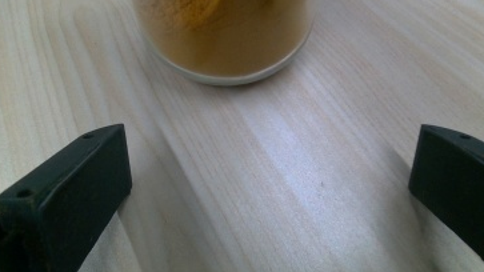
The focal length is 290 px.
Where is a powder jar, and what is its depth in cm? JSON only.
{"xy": [228, 16], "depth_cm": 11.3}
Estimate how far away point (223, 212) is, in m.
0.124
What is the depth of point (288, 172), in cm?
13.3
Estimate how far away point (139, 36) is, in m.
0.169
